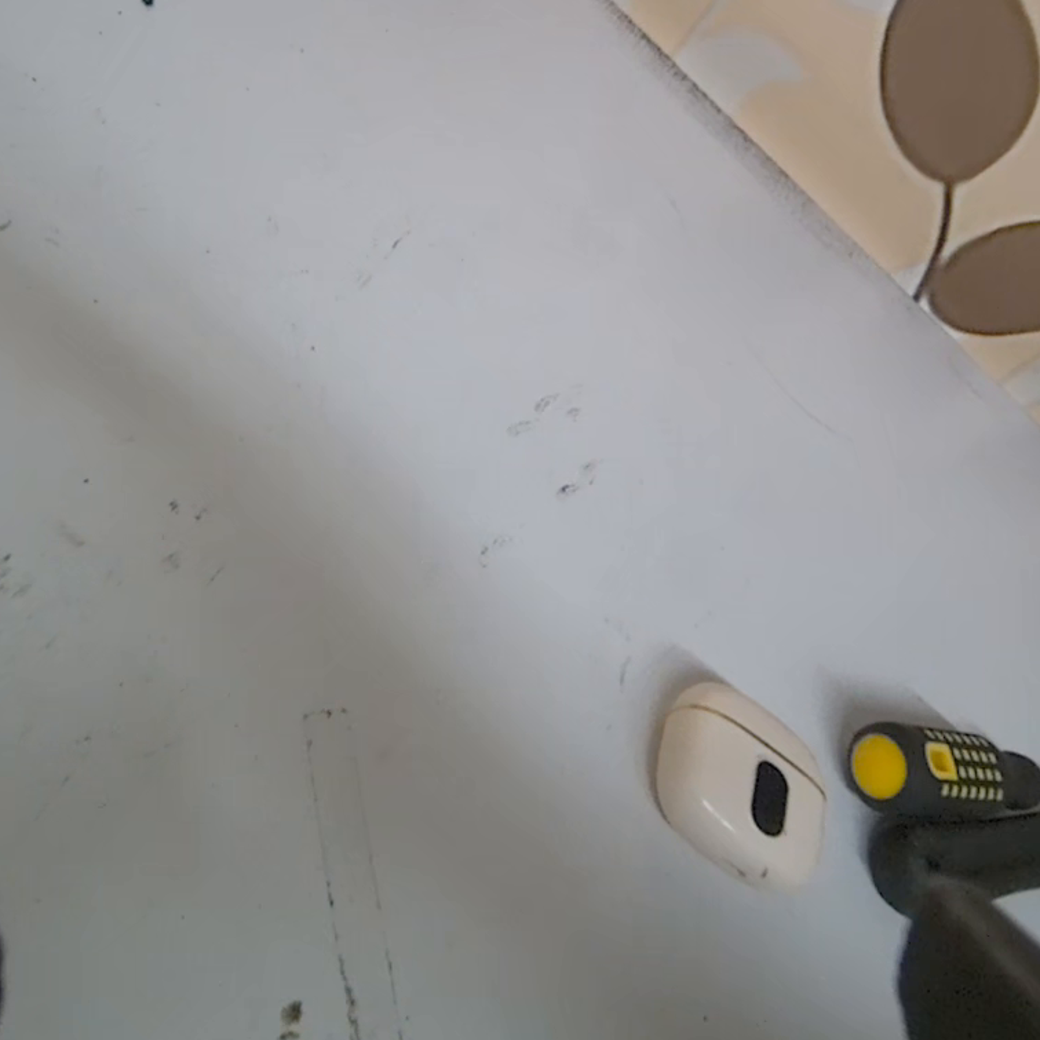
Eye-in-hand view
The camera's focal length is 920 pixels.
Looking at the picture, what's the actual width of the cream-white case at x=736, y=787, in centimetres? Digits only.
5.5
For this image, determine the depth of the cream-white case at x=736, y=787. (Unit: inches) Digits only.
10.0
